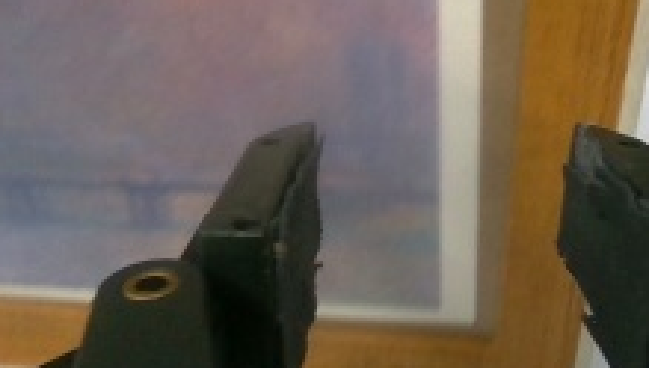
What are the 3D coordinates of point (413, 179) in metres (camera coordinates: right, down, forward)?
(0.024, -0.001, 0.169)

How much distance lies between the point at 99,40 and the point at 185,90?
0.025m

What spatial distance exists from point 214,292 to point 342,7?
93mm

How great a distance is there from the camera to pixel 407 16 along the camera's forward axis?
0.147 metres

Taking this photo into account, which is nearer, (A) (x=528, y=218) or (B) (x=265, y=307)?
(B) (x=265, y=307)

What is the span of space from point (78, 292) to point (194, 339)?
0.177m

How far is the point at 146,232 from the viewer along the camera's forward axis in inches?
7.97

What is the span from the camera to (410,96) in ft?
0.517

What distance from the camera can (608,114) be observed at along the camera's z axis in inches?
5.66

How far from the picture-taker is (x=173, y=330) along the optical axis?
6.3 centimetres

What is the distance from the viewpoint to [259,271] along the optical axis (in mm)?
75

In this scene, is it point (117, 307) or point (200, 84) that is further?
point (200, 84)

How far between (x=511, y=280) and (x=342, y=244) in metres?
0.048

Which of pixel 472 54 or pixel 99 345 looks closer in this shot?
pixel 99 345

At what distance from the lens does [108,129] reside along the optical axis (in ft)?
0.608

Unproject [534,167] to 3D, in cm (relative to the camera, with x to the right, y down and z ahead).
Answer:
(5.2, -0.4, 15.6)

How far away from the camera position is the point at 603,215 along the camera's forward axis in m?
0.084

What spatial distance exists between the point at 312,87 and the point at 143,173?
0.060m

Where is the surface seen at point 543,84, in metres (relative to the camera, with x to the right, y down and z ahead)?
(0.051, -0.023, 0.145)

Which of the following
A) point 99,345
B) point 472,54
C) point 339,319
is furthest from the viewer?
point 339,319

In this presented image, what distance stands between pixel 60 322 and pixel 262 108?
11.4 centimetres

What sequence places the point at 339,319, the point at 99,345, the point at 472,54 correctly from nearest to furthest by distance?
the point at 99,345 < the point at 472,54 < the point at 339,319

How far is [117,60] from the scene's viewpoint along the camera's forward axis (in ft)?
0.567
